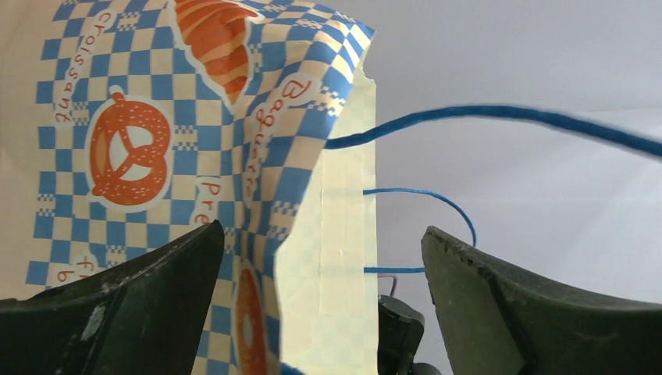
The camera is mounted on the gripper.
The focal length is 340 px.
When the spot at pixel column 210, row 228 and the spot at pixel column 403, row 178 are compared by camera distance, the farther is the spot at pixel column 403, row 178.
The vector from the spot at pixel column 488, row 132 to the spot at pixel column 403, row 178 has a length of 25.4 cm.
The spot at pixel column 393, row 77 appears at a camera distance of 80.2 cm.
